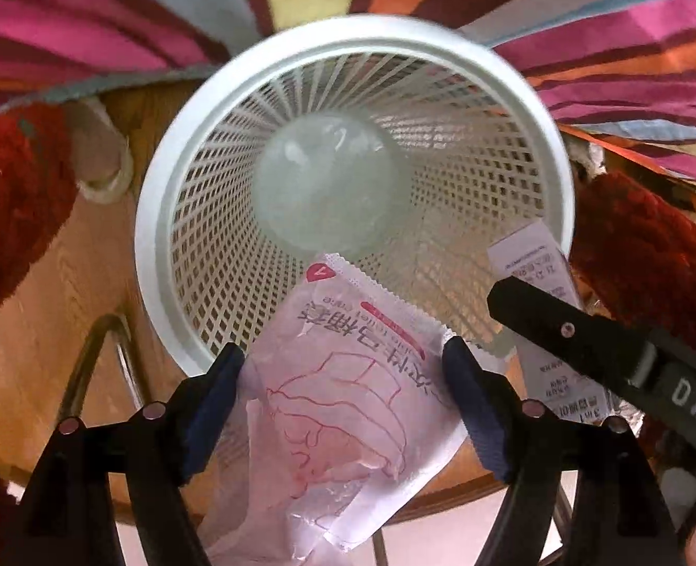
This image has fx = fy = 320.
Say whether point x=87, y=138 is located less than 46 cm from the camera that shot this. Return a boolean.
True
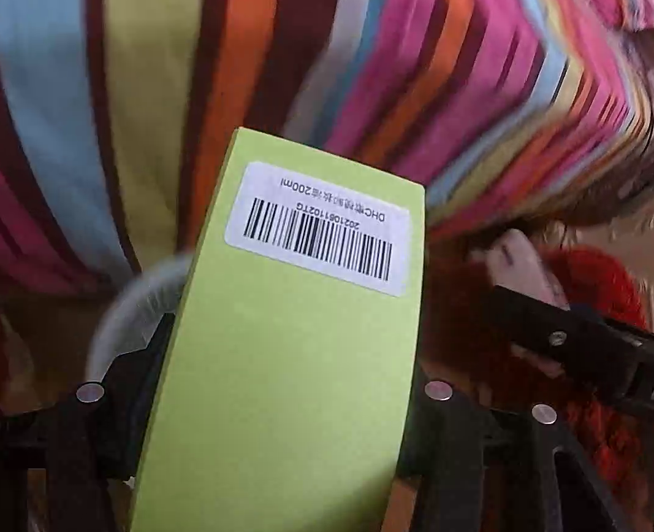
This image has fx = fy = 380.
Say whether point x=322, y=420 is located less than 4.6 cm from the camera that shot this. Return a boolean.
False
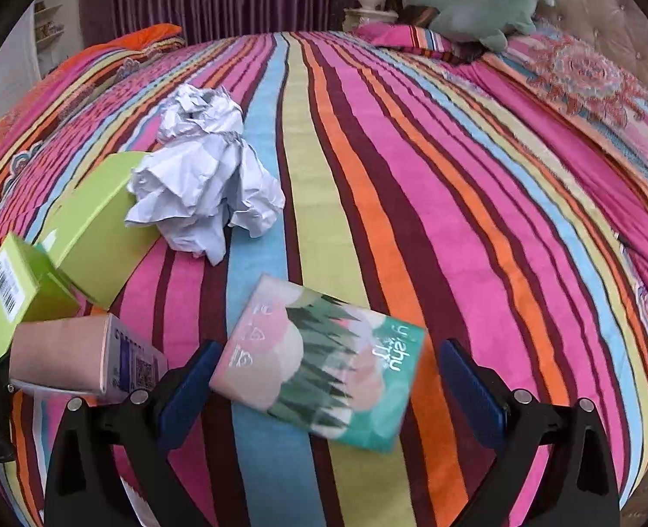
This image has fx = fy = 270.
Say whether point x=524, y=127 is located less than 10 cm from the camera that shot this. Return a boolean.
False
